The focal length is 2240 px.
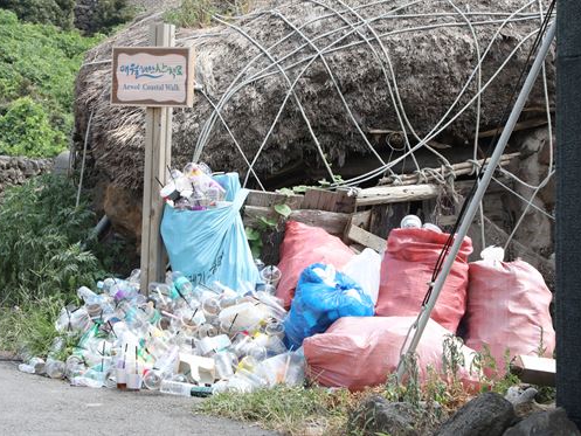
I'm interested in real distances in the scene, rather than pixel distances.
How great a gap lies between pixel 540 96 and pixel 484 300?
4.86m

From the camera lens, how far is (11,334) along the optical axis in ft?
53.1

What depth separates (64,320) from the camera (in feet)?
50.0

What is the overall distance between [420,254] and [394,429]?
14.6 feet

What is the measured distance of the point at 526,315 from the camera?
13.4 metres

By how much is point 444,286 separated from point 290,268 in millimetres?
2187

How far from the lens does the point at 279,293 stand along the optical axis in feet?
51.1

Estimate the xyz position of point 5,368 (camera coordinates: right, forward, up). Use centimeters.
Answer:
(-182, 1434, -96)

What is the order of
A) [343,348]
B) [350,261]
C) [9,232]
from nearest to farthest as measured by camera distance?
[343,348]
[350,261]
[9,232]

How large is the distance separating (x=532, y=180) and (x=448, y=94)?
45.4 inches

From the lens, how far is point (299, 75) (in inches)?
706

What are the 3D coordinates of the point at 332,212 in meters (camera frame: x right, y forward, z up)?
(0.31, 16.74, 0.04)

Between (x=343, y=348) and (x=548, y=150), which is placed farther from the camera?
(x=548, y=150)

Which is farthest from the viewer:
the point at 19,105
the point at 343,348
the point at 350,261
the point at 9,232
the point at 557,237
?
the point at 19,105

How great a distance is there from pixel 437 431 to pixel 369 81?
30.0ft

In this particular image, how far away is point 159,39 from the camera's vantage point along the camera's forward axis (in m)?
16.4

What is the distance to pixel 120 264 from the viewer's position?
59.9 ft

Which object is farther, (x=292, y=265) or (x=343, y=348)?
(x=292, y=265)

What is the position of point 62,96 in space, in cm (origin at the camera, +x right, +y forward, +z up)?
(-555, 5458, 296)

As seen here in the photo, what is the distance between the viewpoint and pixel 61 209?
19183 millimetres

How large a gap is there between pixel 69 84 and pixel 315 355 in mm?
44439

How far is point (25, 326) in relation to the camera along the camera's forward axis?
16.1m

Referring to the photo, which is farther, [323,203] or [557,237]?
[323,203]
